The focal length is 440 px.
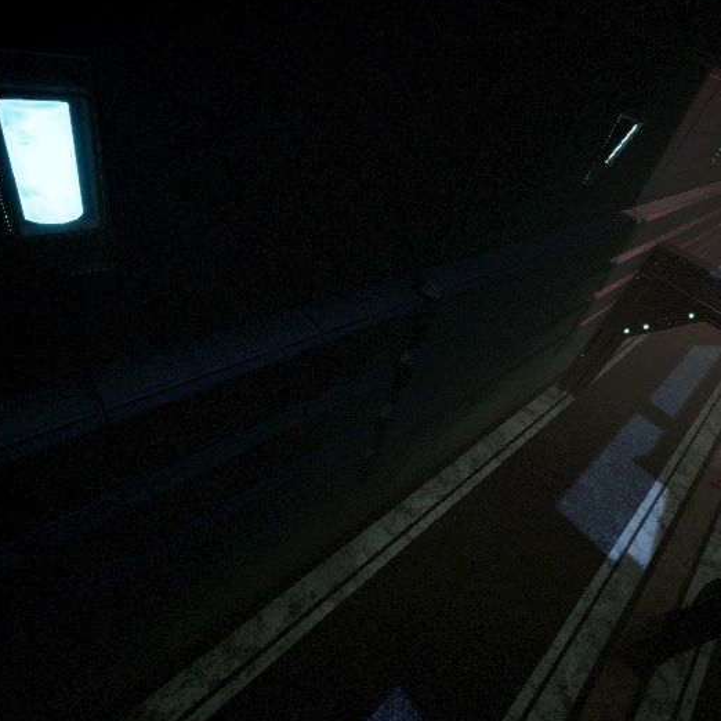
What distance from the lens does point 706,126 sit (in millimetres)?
7152

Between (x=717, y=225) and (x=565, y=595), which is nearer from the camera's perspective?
(x=565, y=595)

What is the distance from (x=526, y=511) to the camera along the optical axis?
9.72 meters

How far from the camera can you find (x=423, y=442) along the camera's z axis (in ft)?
23.8

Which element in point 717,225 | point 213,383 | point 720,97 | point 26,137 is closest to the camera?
point 26,137

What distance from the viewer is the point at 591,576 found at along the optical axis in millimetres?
8935

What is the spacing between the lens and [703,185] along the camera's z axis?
33.2 feet

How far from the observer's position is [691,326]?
17868 millimetres

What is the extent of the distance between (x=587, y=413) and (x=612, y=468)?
1.83 m

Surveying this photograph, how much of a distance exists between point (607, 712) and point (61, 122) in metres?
10.1

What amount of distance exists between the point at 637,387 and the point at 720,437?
2.66m

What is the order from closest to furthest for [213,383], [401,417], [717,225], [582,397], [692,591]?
[213,383] → [401,417] → [692,591] → [582,397] → [717,225]

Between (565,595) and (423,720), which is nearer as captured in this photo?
(423,720)

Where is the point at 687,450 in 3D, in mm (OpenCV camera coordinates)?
(9373, 2583, 12226)

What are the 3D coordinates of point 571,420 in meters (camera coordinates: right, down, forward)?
(5.92, 1.67, 12.12)

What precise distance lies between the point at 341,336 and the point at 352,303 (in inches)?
14.5

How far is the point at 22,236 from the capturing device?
5.97 ft

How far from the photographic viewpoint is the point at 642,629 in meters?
7.72

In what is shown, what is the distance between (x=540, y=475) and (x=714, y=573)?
13.5 ft

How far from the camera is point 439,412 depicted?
7015 millimetres

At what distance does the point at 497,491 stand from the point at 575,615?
262cm

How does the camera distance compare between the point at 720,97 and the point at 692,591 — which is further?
the point at 692,591

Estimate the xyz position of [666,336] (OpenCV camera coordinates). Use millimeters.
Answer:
(12209, -967, 16788)
